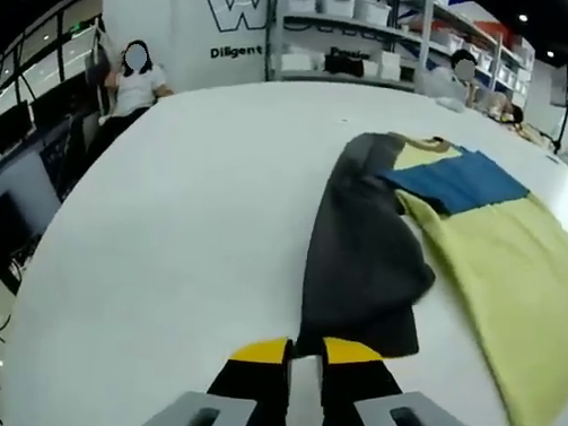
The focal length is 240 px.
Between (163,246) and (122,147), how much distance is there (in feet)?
1.089

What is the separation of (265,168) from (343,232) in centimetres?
14.6

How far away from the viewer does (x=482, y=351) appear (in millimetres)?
95

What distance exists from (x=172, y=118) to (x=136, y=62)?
166.9 cm

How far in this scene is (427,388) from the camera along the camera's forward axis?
88 millimetres

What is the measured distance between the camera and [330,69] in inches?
71.14

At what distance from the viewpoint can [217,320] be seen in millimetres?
130

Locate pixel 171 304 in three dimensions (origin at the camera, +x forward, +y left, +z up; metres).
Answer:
(0.137, 0.075, -0.058)

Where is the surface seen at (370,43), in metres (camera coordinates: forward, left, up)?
(2.190, -0.965, 2.039)

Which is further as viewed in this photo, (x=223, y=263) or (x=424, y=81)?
(x=424, y=81)

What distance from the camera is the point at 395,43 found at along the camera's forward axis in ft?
7.065

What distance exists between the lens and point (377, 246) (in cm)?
14.8

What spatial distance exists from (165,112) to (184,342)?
622 millimetres

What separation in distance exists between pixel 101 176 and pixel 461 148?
2.108 feet

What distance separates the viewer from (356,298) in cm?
12.4

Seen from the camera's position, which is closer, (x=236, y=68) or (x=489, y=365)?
(x=489, y=365)

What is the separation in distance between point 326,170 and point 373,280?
0.165 metres

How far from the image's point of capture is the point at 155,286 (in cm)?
14.8

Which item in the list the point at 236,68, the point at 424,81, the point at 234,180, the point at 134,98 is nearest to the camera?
the point at 234,180

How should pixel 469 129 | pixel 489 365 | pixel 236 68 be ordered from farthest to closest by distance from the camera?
pixel 236 68 > pixel 469 129 > pixel 489 365

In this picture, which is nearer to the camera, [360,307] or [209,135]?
[360,307]

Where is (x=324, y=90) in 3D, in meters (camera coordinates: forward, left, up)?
(0.718, -0.127, 0.408)

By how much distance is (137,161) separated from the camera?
12.47 inches
